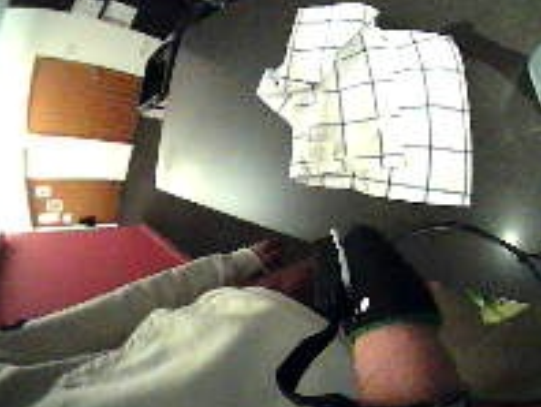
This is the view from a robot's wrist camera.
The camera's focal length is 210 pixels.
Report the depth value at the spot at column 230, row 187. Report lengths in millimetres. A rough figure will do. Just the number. 472
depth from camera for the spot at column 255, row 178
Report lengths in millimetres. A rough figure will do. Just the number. 428
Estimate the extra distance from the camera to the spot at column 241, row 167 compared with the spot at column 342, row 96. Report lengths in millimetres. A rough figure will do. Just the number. 153
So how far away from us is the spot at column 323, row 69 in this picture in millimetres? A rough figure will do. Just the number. 279
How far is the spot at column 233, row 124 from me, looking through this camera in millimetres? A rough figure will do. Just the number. 463
